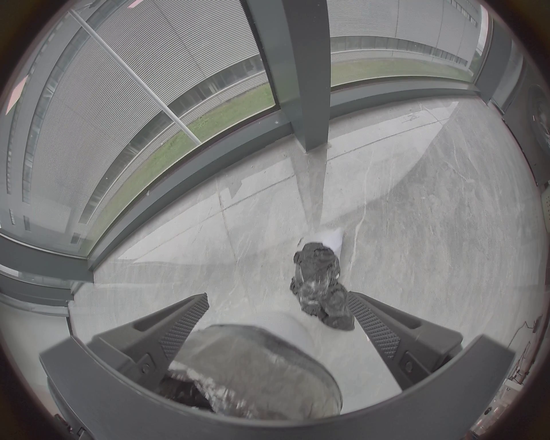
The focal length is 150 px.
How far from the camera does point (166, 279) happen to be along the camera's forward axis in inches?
15.30

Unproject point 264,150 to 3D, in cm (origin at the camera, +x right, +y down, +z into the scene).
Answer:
(-2.8, -20.1, 40.4)

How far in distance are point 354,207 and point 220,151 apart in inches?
15.02

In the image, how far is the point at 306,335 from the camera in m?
0.254

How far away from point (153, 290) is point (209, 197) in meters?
0.391

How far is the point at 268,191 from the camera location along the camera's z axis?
0.370m

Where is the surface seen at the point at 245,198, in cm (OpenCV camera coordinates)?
(-7.4, -5.6, 37.9)

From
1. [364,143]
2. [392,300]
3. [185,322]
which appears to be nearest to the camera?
[185,322]

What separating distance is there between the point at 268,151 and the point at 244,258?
0.300 m

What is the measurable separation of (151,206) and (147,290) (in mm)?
306

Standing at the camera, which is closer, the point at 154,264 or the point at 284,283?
the point at 284,283

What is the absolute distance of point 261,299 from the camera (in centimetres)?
30.5

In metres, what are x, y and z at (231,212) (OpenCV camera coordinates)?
(-0.112, -0.020, 0.381)

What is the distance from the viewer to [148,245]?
0.443 metres

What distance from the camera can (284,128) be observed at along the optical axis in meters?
0.363

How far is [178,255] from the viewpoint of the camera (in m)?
0.391

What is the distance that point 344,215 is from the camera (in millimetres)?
308

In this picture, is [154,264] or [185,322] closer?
[185,322]

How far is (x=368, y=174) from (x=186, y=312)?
0.407 meters

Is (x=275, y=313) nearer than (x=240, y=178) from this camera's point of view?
Yes

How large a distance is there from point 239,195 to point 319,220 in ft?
0.701

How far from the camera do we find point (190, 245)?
0.388m

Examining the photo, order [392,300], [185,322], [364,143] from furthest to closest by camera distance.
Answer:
[364,143] → [392,300] → [185,322]
